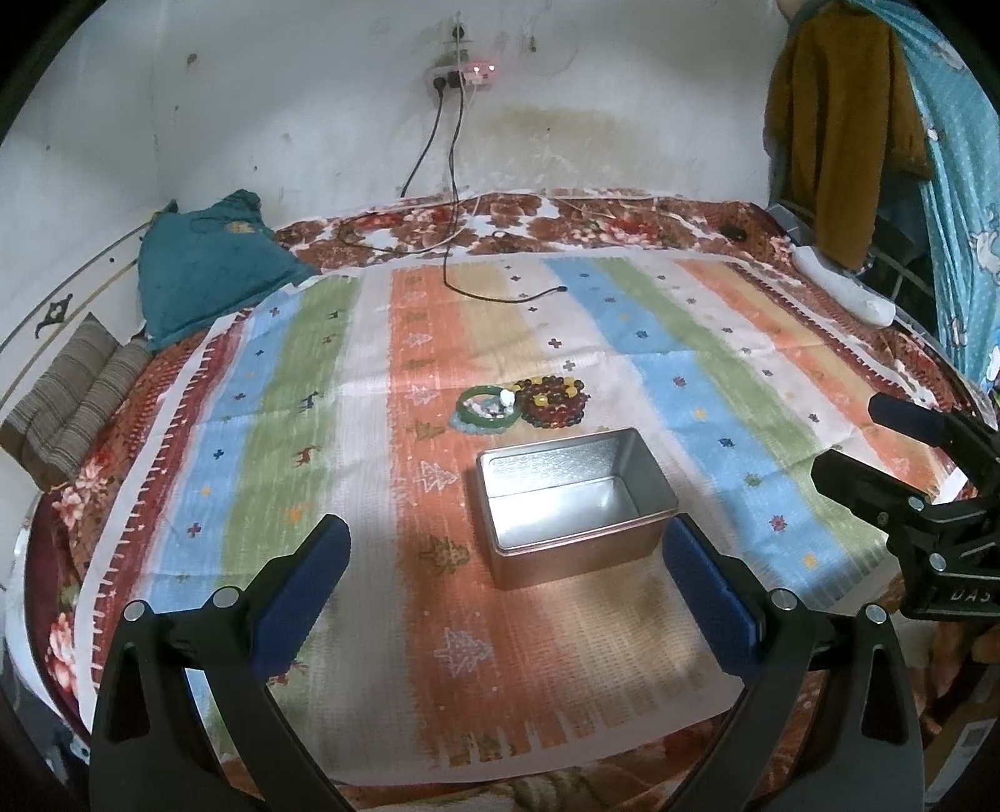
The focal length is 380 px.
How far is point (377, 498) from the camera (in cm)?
33.3
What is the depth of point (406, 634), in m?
0.240
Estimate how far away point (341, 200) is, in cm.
92.4
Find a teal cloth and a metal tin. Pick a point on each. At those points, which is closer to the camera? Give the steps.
Teal cloth: at (210, 263), depth ≈ 62.3 cm
Metal tin: at (570, 506), depth ≈ 33.5 cm
Compare the depths: 33.5 < 62.3
Answer: metal tin
